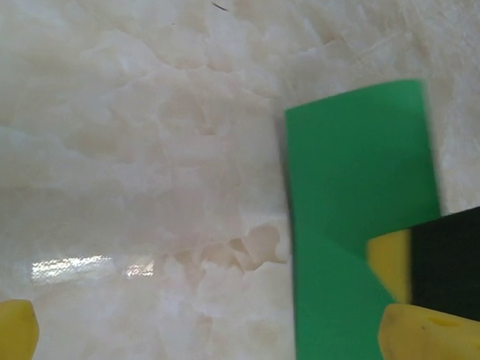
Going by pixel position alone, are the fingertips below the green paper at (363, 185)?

Yes

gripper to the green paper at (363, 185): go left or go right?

Right

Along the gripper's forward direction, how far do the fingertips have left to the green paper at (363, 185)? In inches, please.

About 4.3in

